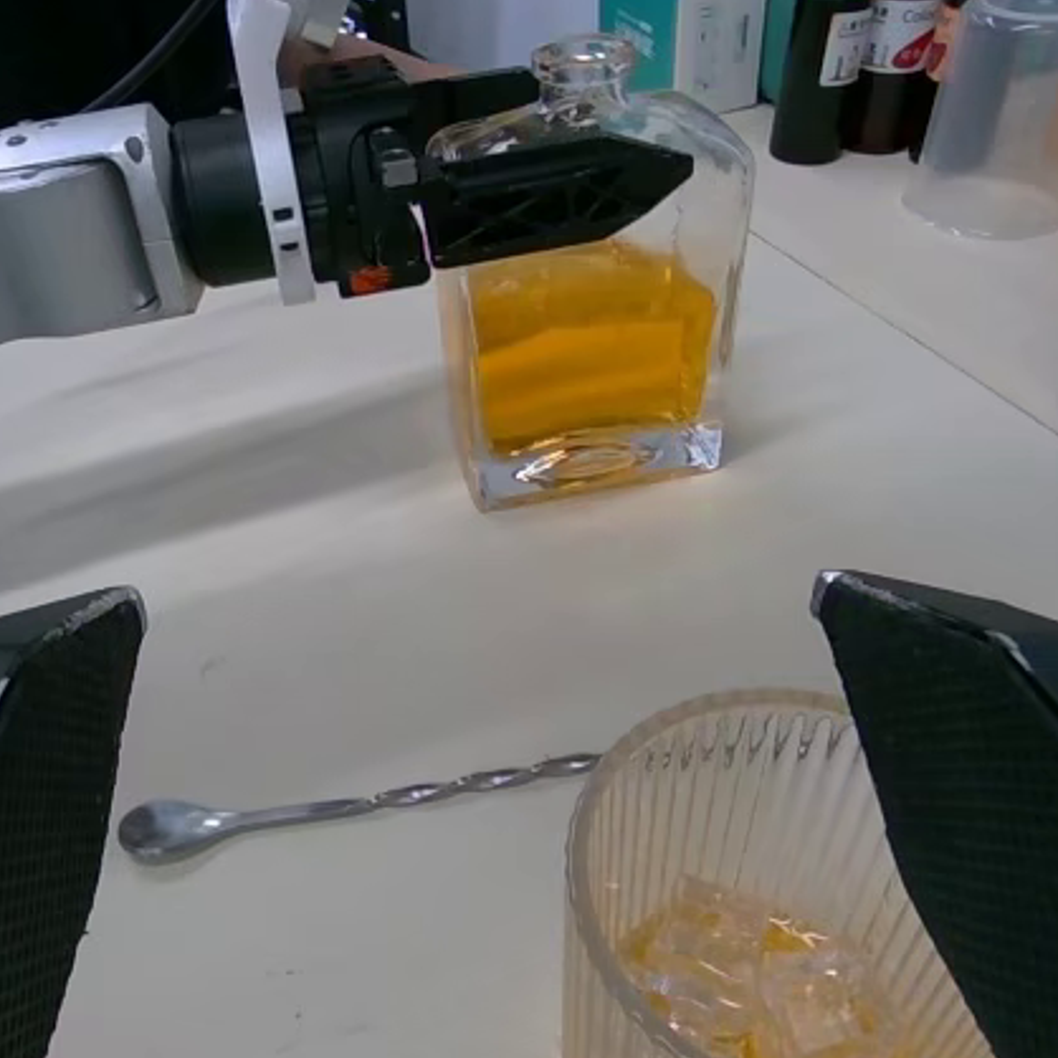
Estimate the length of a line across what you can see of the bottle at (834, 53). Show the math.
Real span ~ 3.7 cm
Opposite edges: (787, 45), (862, 59)
Span in the image = sqrt((862 - 787)**2 + (59 - 45)**2) = 76 px
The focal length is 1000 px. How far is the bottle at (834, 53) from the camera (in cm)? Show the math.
Distance from the camera = focal length * real span / span in the image = 1000 * 3.7 / 76 = 48.7 cm
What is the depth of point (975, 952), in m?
0.078
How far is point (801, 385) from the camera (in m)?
0.392
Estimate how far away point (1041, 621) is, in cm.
7.6
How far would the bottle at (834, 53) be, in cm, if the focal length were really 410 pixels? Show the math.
Distance from the camera = focal length * real span / span in the image = 410 * 3.7 / 76 = 20.0 cm
